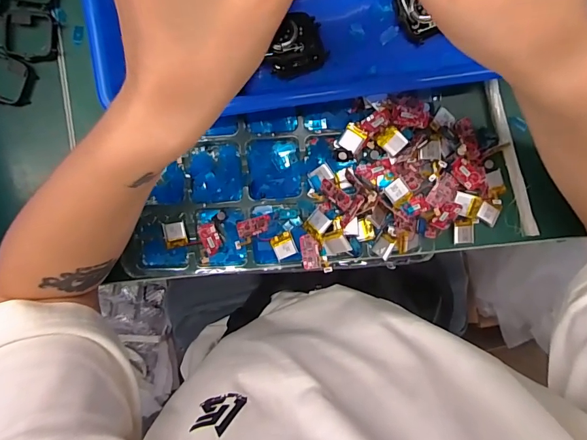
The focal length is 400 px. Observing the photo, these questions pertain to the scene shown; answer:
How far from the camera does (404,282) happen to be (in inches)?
17.95

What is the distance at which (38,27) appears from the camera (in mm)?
331

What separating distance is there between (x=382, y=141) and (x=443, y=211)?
7.8cm

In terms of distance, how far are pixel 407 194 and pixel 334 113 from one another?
0.09 meters

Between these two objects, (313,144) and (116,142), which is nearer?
(116,142)

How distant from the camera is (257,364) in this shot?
0.944 ft

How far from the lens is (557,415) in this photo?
0.24 metres

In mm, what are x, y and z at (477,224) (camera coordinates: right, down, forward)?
(160, 4, 349)

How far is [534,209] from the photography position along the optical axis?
1.120ft

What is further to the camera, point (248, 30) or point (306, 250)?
point (306, 250)

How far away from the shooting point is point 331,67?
32.3cm

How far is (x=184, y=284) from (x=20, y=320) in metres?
0.30

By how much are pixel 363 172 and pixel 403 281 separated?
0.18 m

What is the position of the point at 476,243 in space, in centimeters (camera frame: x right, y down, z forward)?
(15.9, 2.1, 34.8)

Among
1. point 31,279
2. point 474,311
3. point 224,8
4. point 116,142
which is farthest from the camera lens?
point 474,311

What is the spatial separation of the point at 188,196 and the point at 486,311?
26.53 inches

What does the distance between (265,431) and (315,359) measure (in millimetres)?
75

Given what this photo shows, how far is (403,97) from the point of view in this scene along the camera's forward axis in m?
0.32

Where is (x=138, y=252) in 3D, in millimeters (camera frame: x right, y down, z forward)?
(-134, 29, 347)

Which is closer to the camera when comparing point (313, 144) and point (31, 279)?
point (31, 279)

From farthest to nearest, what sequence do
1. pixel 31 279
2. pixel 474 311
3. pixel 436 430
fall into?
pixel 474 311 → pixel 31 279 → pixel 436 430

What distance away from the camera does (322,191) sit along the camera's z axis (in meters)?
0.33

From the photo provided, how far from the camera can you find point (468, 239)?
0.34 m
